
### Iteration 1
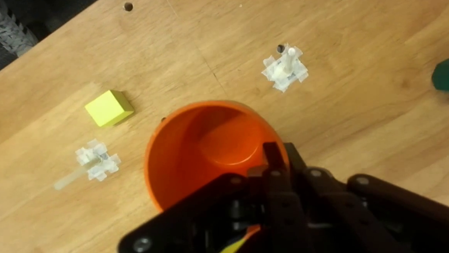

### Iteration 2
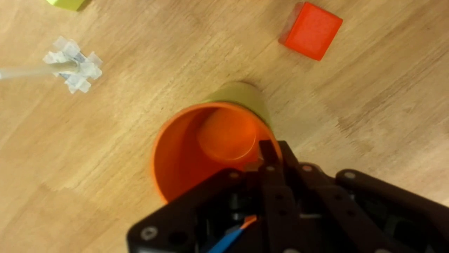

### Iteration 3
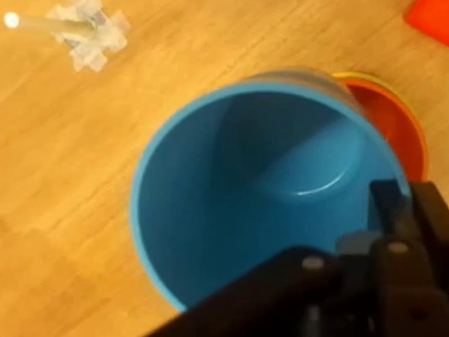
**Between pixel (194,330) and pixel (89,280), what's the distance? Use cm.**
36.9 centimetres.

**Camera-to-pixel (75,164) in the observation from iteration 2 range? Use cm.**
29.5 centimetres.

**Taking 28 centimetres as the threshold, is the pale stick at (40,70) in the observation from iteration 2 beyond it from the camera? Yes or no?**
No.

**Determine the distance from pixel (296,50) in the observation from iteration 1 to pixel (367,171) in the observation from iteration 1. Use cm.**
17.5 centimetres.

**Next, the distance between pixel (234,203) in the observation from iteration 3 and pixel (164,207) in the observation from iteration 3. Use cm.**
5.2 centimetres.

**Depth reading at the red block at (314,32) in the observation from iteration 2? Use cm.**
21.3 centimetres.

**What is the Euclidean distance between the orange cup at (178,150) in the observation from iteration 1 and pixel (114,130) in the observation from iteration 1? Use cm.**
17.9 centimetres.

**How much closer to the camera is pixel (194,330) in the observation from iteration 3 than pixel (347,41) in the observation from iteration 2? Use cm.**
14.3 centimetres.

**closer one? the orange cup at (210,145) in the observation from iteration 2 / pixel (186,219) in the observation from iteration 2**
Pixel (186,219) in the observation from iteration 2.

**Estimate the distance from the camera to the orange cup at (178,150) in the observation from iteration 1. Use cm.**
19.6 centimetres.

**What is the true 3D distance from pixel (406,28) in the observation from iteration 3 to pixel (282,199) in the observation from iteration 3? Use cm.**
16.7 centimetres.

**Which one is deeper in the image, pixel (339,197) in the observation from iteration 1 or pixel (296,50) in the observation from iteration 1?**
Pixel (296,50) in the observation from iteration 1.

